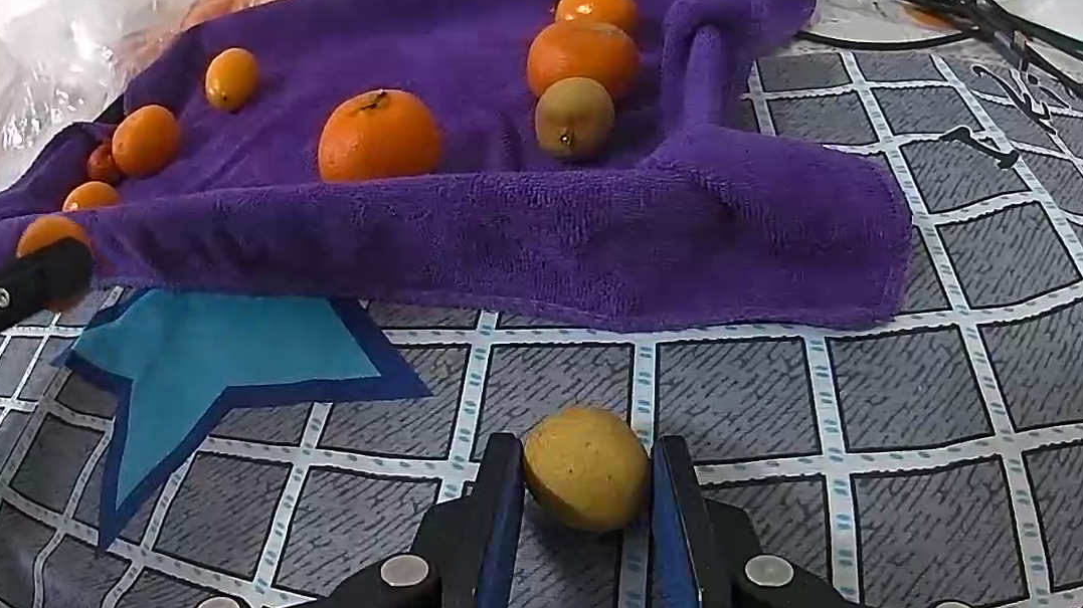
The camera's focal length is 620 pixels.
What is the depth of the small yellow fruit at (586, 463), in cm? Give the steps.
Actual span ≈ 2.3 cm
Endpoints: (586, 407), (586, 530)
Span in pixels = 530 − 407 = 123 px
Distance from the camera = focal length × actual span ÷ span in pixels = 620 × 2.3 ÷ 123 = 11.6 cm
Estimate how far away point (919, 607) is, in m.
0.10
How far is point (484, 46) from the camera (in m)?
0.28
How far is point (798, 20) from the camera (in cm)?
26.6
